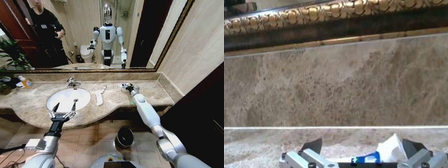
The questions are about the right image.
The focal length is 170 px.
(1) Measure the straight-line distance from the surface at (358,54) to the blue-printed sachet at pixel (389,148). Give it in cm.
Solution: approx 13.6 centimetres
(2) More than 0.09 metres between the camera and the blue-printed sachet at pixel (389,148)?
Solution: Yes.
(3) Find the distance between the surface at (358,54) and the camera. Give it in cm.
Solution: I'd estimate 29.9 centimetres.
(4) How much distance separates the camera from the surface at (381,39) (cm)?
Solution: Around 28.3 centimetres.
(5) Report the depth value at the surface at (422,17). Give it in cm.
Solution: About 25.4 centimetres.
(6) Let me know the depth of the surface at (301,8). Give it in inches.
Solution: Maybe 12.0 inches.
